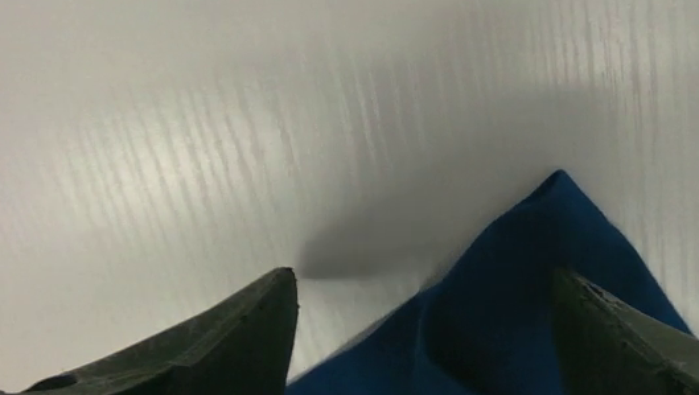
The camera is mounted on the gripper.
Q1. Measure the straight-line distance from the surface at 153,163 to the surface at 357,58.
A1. 0.063 m

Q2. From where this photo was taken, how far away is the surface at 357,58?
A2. 0.144 m

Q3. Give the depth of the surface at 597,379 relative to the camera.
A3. 0.103 m

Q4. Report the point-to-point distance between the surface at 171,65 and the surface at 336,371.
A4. 0.094 m

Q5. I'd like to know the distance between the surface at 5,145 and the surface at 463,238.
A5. 0.127 m

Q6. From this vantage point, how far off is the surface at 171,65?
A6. 0.154 m

